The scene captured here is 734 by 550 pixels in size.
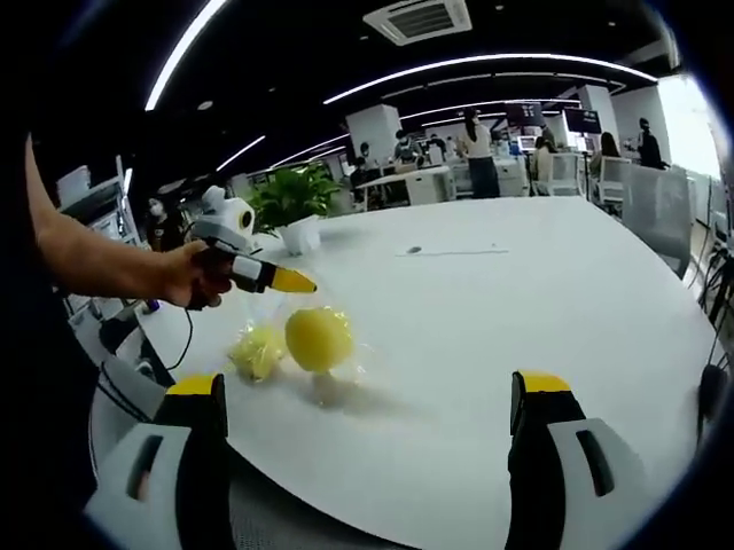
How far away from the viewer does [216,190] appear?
0.847ft

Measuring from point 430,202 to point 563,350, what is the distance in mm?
3232

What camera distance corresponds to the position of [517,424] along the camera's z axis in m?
0.066

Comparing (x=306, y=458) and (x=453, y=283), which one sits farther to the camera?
(x=453, y=283)

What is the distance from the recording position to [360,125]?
16.557ft

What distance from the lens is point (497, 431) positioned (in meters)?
0.174

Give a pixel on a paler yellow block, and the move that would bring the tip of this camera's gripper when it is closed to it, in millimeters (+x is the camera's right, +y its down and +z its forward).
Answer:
(258, 351), offset (-184, 70, 209)

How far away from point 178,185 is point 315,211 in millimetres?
6565

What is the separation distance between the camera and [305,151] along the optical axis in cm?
562.6

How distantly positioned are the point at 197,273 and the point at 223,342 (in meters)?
0.272

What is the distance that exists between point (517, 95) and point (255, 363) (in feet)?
23.626

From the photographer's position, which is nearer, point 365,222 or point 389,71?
point 365,222

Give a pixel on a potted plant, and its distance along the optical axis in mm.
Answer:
(293,204), 787 mm

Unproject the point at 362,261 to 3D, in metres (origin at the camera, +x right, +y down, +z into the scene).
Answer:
(-0.016, -0.026, 0.673)

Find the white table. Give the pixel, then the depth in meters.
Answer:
(516, 298), 0.349 meters

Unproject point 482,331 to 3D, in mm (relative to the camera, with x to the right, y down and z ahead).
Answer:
(161, 86, 310)

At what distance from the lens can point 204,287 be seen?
272mm

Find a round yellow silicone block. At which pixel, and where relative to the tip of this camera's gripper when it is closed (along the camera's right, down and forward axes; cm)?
[318, 338], offset (-6.8, 2.0, 13.1)

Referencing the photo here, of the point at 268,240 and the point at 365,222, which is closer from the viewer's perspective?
the point at 365,222

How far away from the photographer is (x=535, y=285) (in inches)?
14.12

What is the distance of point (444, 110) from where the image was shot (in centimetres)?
511.7
